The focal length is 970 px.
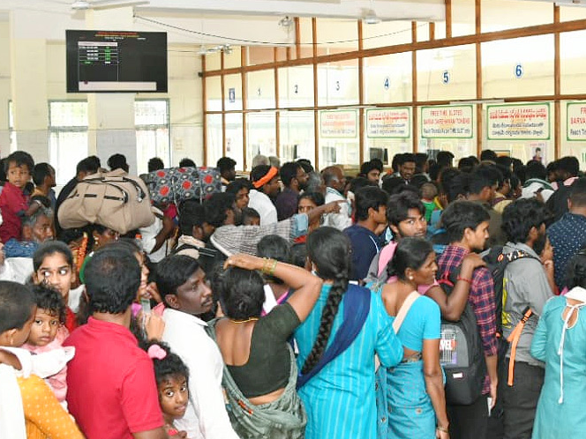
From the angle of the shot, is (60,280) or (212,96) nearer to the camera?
(60,280)

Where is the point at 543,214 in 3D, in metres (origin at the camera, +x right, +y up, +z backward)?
(1.20, 0.02, -4.65)

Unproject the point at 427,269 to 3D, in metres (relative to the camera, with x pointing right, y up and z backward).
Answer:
(0.56, -0.21, -3.99)

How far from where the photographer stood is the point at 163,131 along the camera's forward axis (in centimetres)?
2026

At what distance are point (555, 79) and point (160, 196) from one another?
5.59m

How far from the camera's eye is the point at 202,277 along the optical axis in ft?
11.3

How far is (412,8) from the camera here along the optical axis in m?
13.0

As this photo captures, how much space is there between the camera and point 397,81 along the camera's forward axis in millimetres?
13787

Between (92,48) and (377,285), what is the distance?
18.8 ft

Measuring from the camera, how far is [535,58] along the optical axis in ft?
37.4

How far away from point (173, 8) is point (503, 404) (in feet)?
27.5

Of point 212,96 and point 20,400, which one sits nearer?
point 20,400

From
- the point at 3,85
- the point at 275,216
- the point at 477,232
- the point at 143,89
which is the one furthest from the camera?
the point at 3,85

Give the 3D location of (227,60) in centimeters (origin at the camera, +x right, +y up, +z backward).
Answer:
(-127, 307, -1885)

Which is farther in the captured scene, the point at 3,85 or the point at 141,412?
the point at 3,85

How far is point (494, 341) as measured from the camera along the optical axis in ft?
14.3

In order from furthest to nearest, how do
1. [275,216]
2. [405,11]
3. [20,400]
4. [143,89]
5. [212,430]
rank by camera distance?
[405,11] > [143,89] > [275,216] > [212,430] > [20,400]

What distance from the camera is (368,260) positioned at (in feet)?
17.4

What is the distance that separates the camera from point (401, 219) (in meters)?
4.62

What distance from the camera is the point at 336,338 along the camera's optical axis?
12.3 ft

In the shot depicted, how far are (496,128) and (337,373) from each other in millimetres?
8776

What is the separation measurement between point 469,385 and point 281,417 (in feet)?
3.62

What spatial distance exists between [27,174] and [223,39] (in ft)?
31.8
